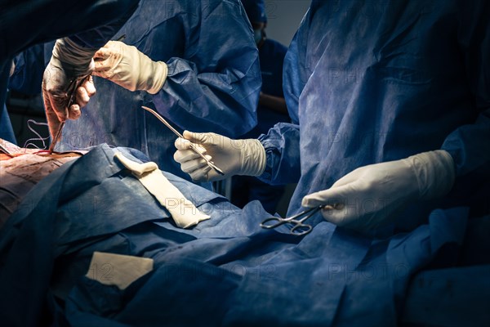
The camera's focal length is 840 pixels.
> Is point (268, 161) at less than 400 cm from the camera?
Yes
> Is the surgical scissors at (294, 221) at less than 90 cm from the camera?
No
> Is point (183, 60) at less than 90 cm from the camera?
No
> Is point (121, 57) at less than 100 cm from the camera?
No
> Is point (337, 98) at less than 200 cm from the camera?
Yes
